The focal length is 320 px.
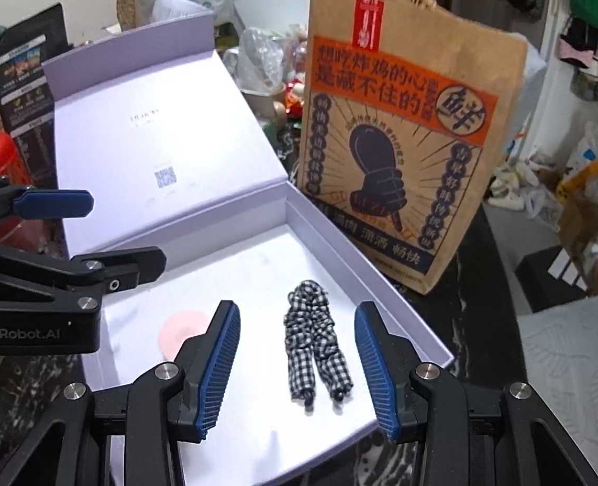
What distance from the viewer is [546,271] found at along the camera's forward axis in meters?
1.029

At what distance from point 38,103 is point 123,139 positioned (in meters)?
0.160

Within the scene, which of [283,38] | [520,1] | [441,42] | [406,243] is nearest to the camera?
[441,42]

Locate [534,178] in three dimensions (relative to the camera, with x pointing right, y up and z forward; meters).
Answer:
(1.389, 0.353, 1.499)

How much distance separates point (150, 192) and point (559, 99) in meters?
2.020

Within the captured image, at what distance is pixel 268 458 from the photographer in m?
0.188

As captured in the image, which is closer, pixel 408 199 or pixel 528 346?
pixel 408 199

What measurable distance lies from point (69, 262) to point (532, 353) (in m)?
0.704

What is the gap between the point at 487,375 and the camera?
0.739 feet

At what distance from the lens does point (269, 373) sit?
23.5cm

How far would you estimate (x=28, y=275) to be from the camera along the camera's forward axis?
89mm

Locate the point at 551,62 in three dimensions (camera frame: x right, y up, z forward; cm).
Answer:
(134.3, 92.6, 110.6)

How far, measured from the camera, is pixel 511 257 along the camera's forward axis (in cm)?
125.1

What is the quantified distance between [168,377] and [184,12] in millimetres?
540

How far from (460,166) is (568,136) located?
1.995 metres

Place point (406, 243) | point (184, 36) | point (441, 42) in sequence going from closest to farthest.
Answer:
point (441, 42) → point (406, 243) → point (184, 36)

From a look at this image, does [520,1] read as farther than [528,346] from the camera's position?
Yes

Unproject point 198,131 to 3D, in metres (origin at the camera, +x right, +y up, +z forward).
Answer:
(-0.103, 0.114, 0.306)

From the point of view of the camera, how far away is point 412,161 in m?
0.220

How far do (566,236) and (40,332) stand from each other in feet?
6.144

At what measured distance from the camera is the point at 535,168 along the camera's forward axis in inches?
59.82

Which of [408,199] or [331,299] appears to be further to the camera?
[331,299]

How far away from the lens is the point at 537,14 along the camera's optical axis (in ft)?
3.667
